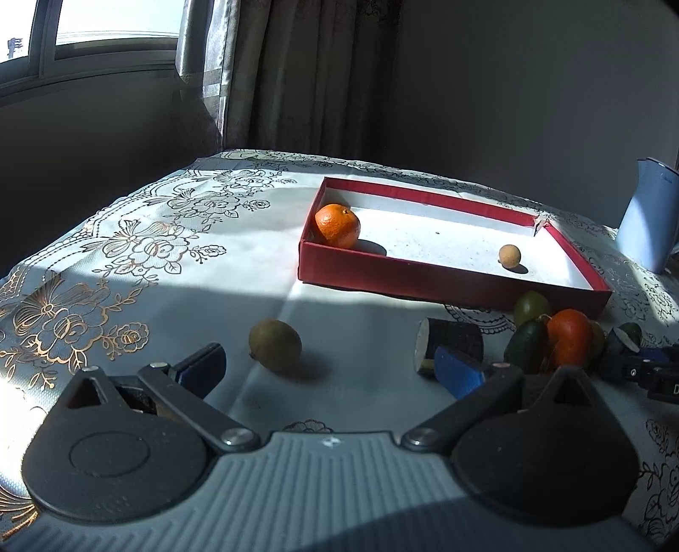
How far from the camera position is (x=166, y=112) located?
64.3cm

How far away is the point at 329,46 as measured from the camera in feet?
2.491

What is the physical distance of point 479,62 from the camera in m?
0.988

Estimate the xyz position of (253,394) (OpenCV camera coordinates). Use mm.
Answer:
(-40, 65, 152)

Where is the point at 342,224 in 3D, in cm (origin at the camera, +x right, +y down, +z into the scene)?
(1.0, -3.8, 26.5)

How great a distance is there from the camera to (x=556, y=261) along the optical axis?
326mm

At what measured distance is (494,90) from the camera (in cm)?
101.4

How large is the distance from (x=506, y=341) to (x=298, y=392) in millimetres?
158

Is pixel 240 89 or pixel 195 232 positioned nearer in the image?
pixel 195 232

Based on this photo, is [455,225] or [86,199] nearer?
[455,225]

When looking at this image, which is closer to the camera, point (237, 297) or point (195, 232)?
point (237, 297)

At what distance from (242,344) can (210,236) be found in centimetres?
14.8

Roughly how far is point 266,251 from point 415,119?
3.914 feet

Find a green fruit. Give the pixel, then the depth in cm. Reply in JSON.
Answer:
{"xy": [275, 345], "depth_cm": 15.8}

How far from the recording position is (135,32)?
0.504 m

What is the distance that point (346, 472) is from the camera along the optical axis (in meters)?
0.047

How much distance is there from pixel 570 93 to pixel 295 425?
1465 mm

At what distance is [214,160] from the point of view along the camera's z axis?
53.7cm
